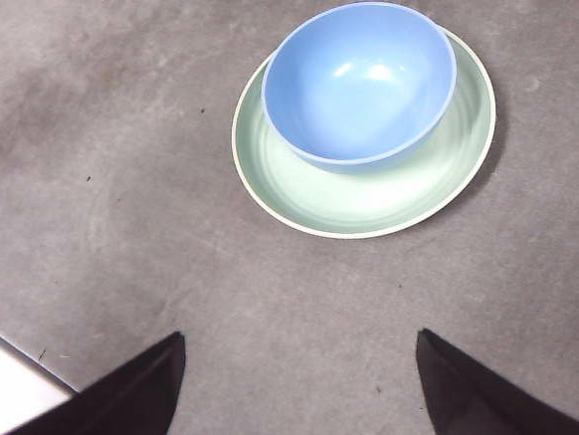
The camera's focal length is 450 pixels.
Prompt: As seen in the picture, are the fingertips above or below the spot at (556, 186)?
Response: Below

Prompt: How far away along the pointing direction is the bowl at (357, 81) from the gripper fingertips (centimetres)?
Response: About 30.5 cm

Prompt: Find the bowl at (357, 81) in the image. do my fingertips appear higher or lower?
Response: Lower

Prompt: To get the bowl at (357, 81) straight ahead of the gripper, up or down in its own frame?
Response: Up

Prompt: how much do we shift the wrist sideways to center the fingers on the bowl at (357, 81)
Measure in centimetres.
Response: Right 4.9 cm

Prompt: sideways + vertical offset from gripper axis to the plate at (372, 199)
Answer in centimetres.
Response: Right 5.5 cm, then down 2.5 cm

